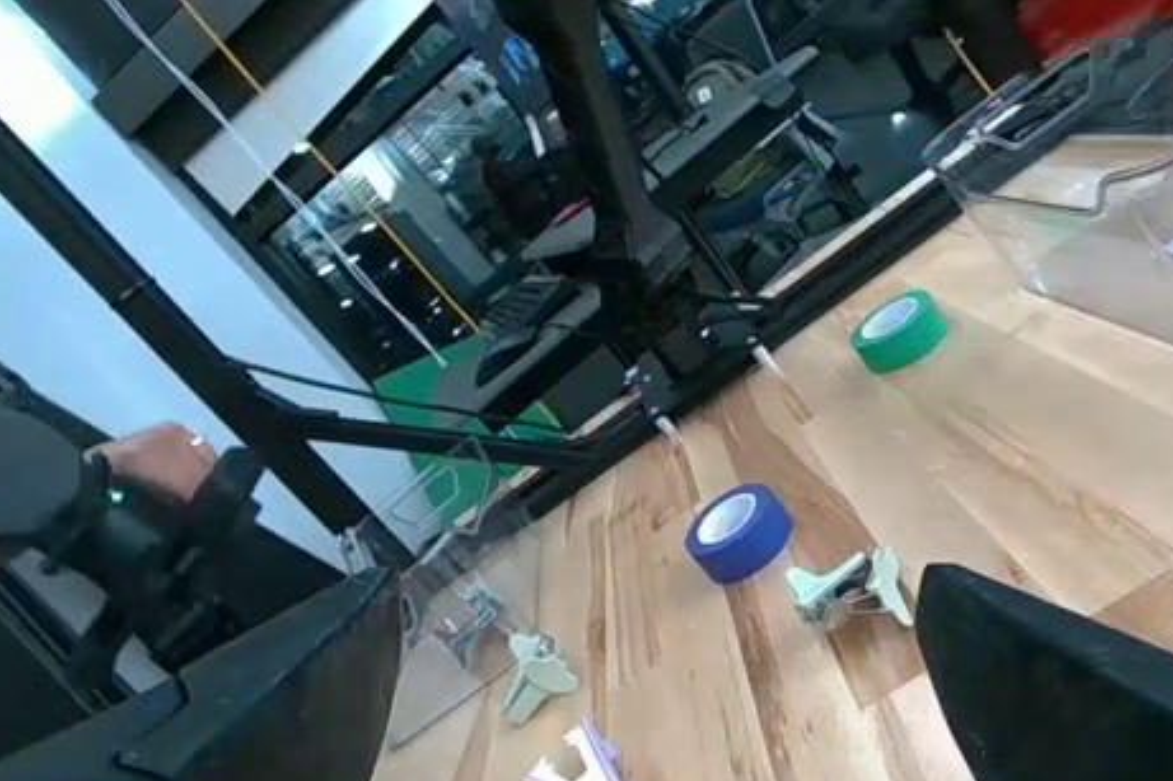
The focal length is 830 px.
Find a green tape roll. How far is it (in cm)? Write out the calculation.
Pixel: (899, 331)
Opposite edges: (862, 352), (939, 313)
Apparent size = √((939 − 862)² + (352 − 313)²) = 86 px
Real size ≈ 5.5 cm
Depth = focal length × real size / apparent size = 830 × 5.5 / 86 = 53.1 cm
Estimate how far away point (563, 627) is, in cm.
58.7
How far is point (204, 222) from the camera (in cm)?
342.9
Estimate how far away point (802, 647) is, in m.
0.399
